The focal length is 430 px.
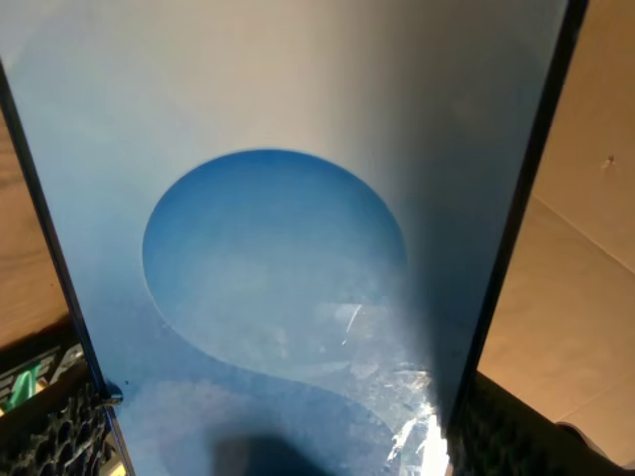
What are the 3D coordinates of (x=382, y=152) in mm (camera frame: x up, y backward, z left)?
(12, -61, -9)

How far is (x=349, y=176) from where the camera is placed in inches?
2.46

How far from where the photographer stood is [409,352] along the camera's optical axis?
0.256 feet

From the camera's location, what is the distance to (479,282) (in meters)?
0.071

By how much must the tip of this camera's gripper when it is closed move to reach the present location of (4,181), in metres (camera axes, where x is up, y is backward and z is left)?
(0.066, -0.134, 0.169)

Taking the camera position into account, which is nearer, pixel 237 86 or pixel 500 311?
pixel 237 86

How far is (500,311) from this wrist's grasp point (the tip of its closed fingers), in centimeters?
88.7

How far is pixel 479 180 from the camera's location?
6.4 centimetres

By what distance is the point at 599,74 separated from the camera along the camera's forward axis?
2.470 feet

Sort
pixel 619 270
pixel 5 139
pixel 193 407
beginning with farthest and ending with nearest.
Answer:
pixel 619 270
pixel 5 139
pixel 193 407

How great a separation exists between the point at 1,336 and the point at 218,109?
0.393 m

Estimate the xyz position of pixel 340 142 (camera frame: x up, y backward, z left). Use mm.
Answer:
(13, -60, -3)

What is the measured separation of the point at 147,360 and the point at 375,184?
0.053 meters

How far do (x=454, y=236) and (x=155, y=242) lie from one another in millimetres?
47

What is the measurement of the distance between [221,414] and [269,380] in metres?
0.014

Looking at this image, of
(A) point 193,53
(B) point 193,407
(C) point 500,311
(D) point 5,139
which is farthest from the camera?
(C) point 500,311

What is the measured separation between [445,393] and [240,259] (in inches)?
1.85

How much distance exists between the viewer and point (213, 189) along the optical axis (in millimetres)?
63

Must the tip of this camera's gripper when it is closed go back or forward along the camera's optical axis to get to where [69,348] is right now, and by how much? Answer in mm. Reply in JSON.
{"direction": "forward", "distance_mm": 320}

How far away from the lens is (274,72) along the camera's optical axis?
0.182 feet

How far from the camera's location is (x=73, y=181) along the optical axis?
0.061 metres

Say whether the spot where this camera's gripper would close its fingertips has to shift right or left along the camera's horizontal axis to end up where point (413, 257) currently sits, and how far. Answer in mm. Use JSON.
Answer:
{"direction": "right", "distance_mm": 24}

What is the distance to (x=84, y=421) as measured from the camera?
0.257 feet

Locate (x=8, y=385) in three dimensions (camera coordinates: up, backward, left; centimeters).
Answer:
(-13.2, -35.8, 27.5)

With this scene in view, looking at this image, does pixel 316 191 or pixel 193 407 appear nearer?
pixel 316 191

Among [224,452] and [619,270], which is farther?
[619,270]

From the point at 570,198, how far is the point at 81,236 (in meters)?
0.893
